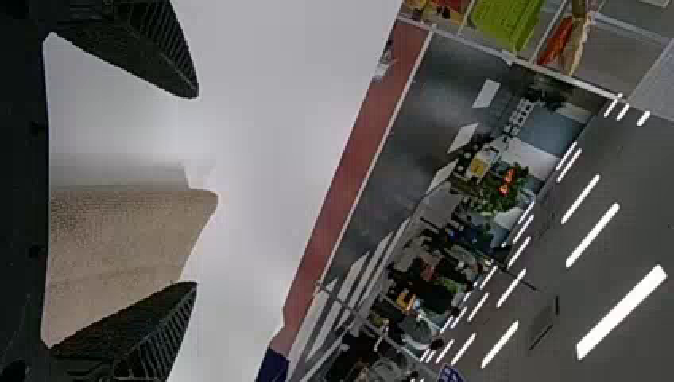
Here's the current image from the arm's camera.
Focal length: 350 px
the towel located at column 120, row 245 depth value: 0.27 m
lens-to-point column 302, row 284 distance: 3.42 m
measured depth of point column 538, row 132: 9.04 m
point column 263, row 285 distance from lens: 0.60 m
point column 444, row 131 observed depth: 4.89 m
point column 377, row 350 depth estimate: 7.02 m
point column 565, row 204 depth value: 7.55 m
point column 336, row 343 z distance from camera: 6.59 m
